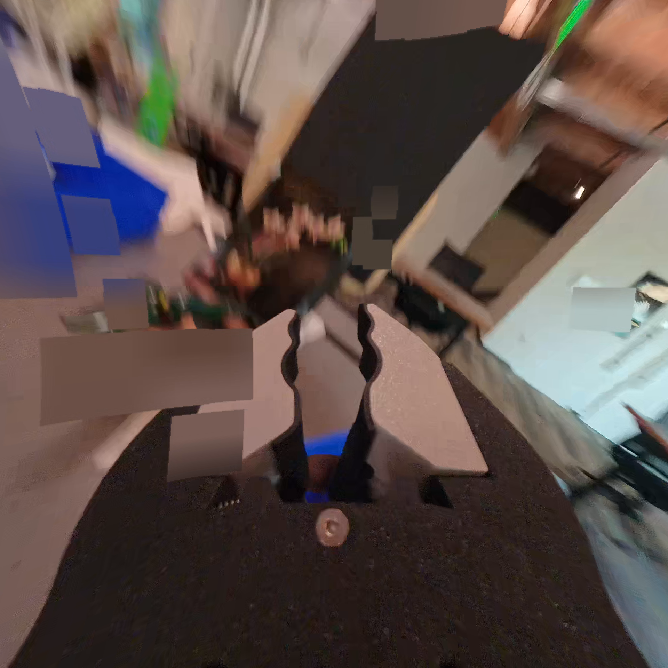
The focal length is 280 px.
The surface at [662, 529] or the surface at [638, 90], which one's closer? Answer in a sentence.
Measured from the camera, the closer of the surface at [638, 90] and the surface at [662, 529] is the surface at [662, 529].

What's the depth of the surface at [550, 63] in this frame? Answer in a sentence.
Seen from the camera, the surface at [550, 63] lies at a depth of 10.1 feet.

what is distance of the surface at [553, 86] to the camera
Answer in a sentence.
From the lens, the surface at [553, 86] is about 10.9 feet away.

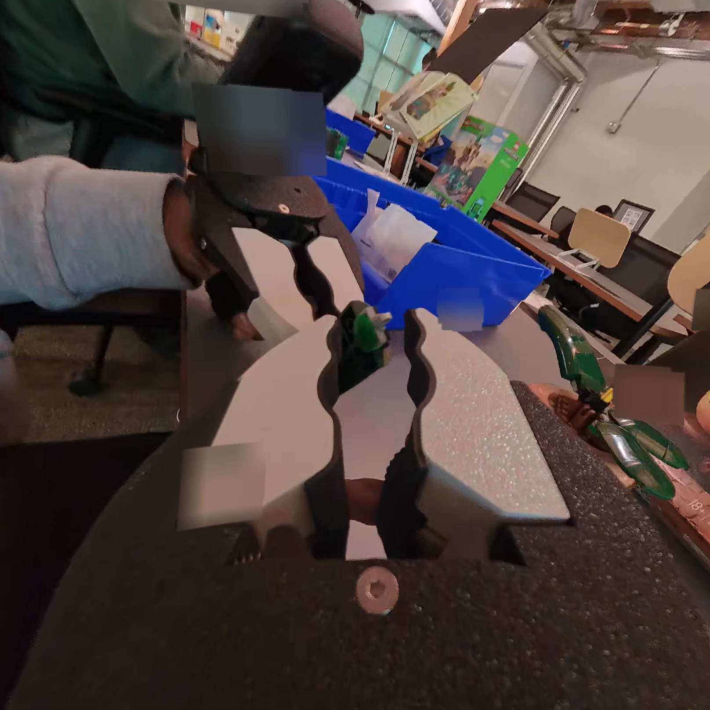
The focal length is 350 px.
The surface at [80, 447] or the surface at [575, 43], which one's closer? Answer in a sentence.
Measured from the camera, the closer of the surface at [575, 43] and the surface at [80, 447] is the surface at [80, 447].

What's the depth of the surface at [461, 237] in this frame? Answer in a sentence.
Seen from the camera, the surface at [461, 237] lies at a depth of 1.8 feet.

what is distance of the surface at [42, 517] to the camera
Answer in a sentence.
From the lens, the surface at [42, 517] is about 0.7 feet away.

